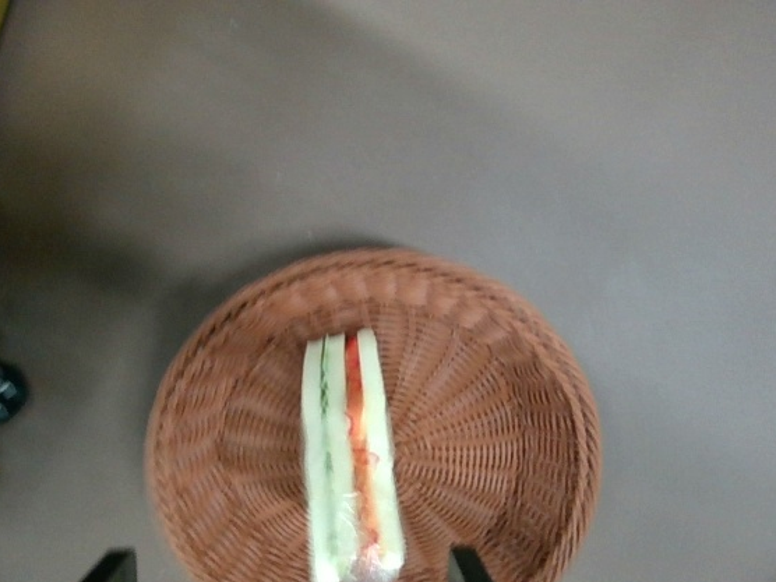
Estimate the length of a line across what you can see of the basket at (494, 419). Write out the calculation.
Physical size: about 28.7 cm
Opposite edges: (183, 563), (564, 345)
Size in pixels = sqrt((564 - 183)^2 + (563 - 345)^2) = 439 px
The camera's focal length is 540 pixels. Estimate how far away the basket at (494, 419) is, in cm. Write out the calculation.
Depth = focal length * physical size / size in pixels = 540 * 28.7 / 439 = 35.3 cm
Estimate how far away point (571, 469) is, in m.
0.363
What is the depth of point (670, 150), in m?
0.362
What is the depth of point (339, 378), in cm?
33.4
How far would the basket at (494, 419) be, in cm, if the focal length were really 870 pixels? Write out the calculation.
Depth = focal length * physical size / size in pixels = 870 * 28.7 / 439 = 56.9 cm
